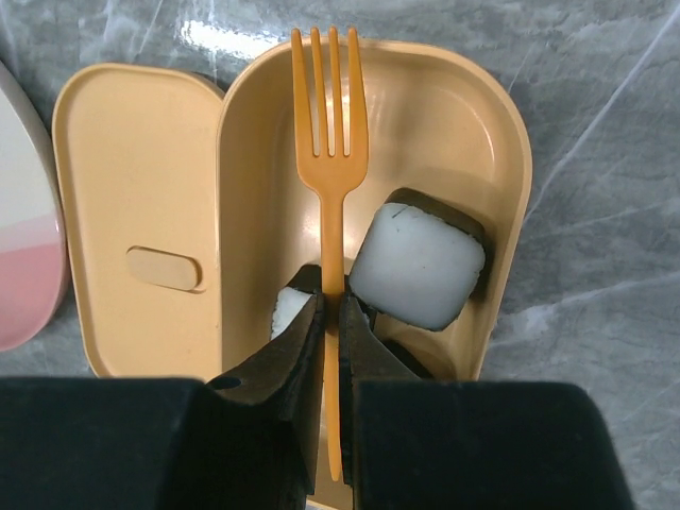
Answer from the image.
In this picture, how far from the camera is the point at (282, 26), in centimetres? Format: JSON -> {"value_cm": 16.3}
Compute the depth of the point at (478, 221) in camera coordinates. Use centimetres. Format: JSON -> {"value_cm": 16.0}
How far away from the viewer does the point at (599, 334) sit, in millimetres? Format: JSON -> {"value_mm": 172}
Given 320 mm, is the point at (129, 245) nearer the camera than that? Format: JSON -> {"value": true}
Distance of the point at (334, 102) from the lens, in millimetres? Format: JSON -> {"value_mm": 123}
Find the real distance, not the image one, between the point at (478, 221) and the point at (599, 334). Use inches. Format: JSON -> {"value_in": 2.8}
